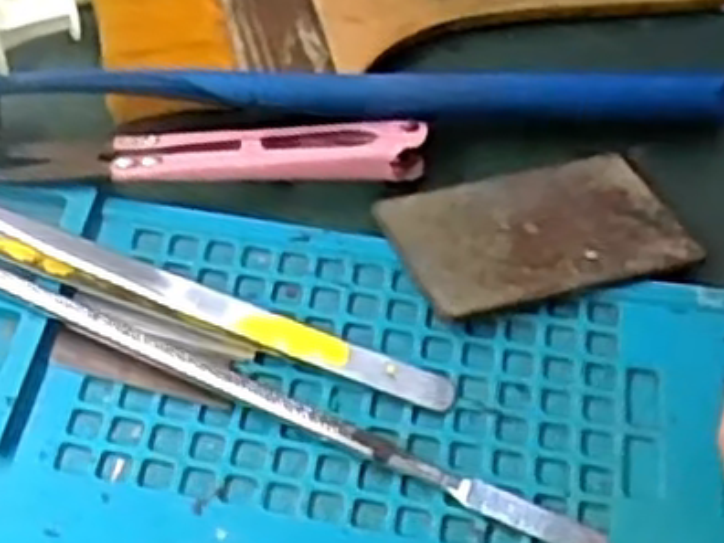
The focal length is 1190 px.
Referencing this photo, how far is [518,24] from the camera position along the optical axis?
1.019 ft

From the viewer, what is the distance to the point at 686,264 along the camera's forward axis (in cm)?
25.7

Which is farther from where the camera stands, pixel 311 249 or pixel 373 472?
pixel 311 249

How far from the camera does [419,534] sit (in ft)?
0.697

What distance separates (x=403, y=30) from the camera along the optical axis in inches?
11.75

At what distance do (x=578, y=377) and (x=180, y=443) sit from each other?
0.079 metres

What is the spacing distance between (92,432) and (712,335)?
12.5cm

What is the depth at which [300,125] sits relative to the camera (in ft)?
0.891

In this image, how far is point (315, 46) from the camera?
289 millimetres

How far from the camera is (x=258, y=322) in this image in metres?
0.232

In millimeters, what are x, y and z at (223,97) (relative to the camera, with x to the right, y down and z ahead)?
(-31, -38, 267)

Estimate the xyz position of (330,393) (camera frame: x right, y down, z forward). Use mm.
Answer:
(-6, 24, 231)

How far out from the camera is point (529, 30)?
1.023 feet

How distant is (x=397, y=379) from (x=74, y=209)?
0.264ft

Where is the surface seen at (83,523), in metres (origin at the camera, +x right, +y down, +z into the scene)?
(-0.050, 0.045, 0.206)

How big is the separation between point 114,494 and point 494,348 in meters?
0.081

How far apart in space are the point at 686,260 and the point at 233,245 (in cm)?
9.4

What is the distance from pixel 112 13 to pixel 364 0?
0.062 m

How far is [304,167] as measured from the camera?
10.23 inches
